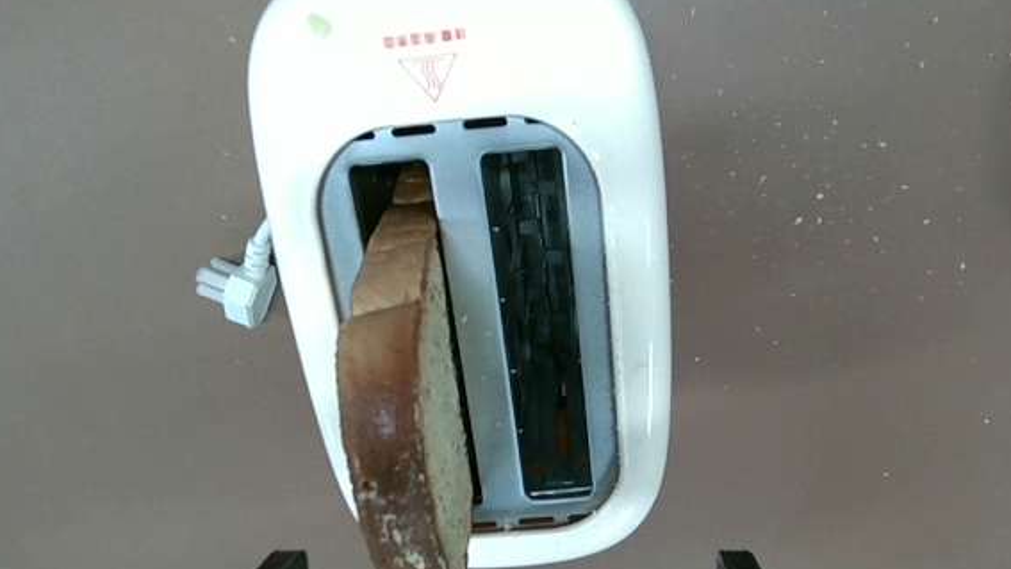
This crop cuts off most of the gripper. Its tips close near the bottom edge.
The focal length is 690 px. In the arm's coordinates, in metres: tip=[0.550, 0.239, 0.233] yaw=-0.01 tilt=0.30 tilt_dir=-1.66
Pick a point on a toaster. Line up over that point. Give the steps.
Toaster: pixel (455, 225)
Spot straight below the gripper: (535, 376)
Error right in the picture ≈ -0.024 m
Error up in the picture ≈ 0.059 m
Picture right, in the arm's axes = (cos(yaw), sin(yaw)) = (cos(-0.01), sin(-0.01)) = (1.000, -0.010)
Picture up, in the arm's axes = (-sin(yaw), cos(yaw)) = (0.010, 1.000)
Move = error right × picture right + error up × picture up = -0.024 × (1.000, -0.010) + 0.059 × (0.010, 1.000) = (-0.023, 0.059) m
New position = tip + move = (0.550, 0.239) + (-0.023, 0.059) = (0.527, 0.298) m
Length of the move = √((-0.023)² + 0.059²) = 0.063 m
Lined up before moving (within 0.02 m)? 0.063 ≥ 0.02, so no
